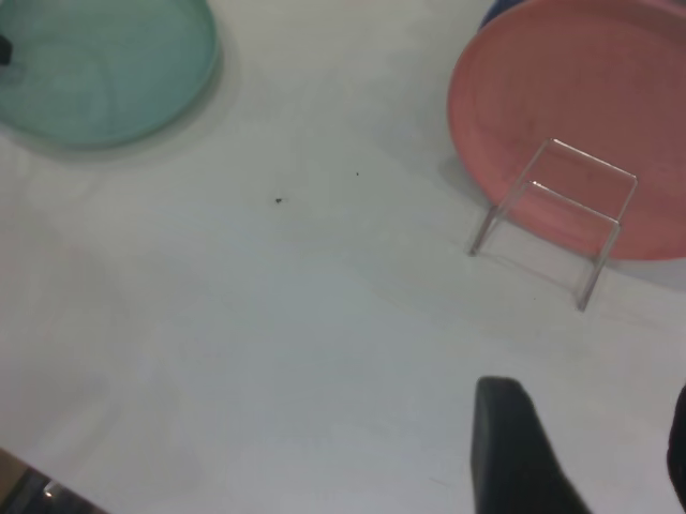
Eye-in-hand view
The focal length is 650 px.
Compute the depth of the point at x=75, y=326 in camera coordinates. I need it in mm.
about 460 mm

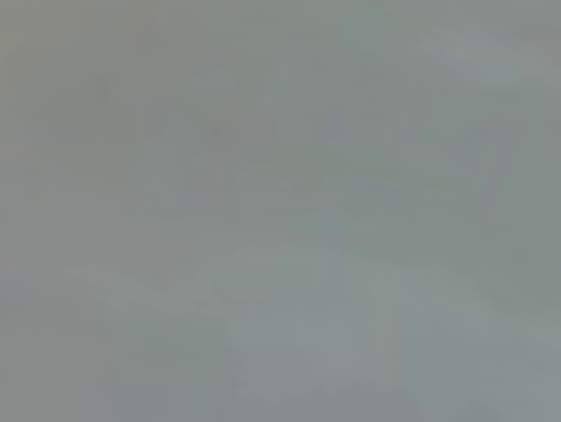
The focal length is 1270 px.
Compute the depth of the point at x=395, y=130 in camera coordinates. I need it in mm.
about 452 mm

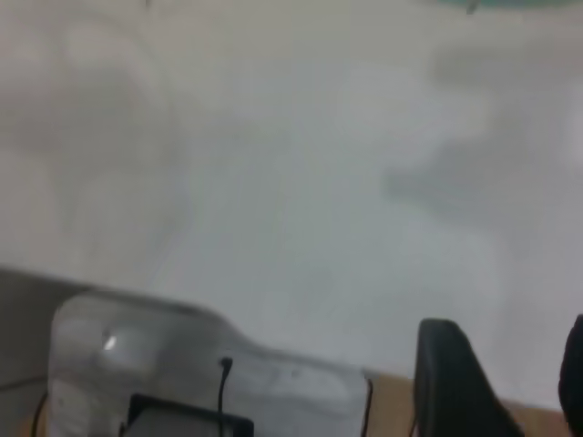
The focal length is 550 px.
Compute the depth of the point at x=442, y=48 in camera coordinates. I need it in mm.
about 394 mm

